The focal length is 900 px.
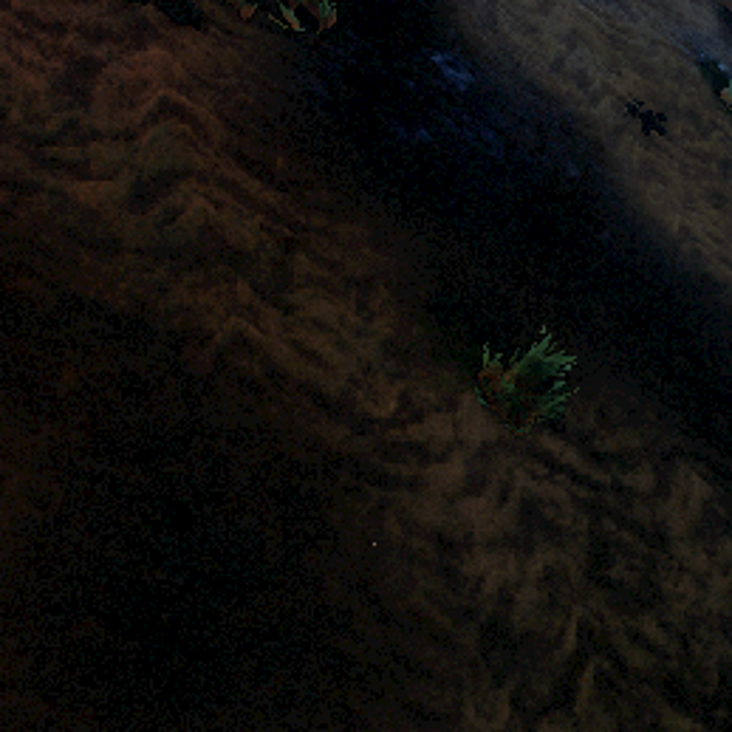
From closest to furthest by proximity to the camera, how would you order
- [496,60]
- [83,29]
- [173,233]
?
[173,233] < [83,29] < [496,60]

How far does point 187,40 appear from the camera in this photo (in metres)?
4.91

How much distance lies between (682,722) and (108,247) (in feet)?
10.6

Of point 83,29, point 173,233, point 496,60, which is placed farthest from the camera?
point 496,60

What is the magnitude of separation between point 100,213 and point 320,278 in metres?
1.13

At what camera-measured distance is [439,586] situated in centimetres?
381

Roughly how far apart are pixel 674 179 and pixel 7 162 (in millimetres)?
5489

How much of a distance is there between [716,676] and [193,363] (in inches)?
113

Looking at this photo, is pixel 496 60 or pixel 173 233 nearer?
pixel 173 233

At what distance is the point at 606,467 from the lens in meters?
5.02

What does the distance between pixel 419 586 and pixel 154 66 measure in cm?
288

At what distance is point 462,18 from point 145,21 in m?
2.94

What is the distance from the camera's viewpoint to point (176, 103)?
179 inches

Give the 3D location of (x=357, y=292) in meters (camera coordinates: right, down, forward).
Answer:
(-0.09, -0.35, 4.59)

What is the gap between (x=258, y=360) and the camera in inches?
154

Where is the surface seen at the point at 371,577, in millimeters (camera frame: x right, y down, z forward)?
(-4, 848, 3628)

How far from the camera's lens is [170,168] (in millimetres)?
4270

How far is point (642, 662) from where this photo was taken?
4302 millimetres

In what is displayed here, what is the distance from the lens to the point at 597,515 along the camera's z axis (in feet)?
15.6

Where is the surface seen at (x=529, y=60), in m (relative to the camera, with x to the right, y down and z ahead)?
(1.09, -2.21, 7.38)

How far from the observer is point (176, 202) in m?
4.16
